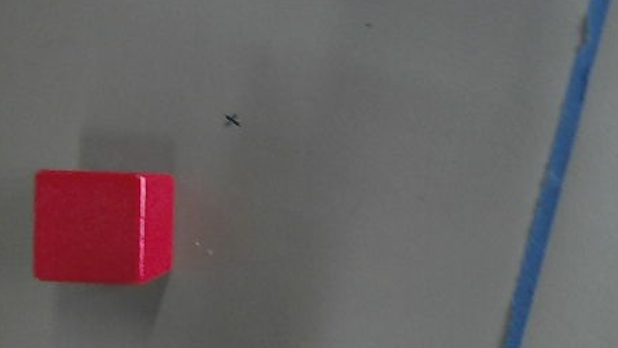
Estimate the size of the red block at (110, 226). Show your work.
Actual size ≈ 6.4 cm
Endpoints: (35, 226), (172, 226)
Size in the image = 172 − 35 = 137 px
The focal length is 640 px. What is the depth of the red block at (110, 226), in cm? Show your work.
Depth = focal length × actual size / size in the image = 640 × 6.4 / 137 = 29.9 cm
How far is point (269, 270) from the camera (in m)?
0.33
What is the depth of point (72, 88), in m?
0.33
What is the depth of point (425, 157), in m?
0.33
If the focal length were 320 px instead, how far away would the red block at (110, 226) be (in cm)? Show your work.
Depth = focal length × actual size / size in the image = 320 × 6.4 / 137 = 14.9 cm
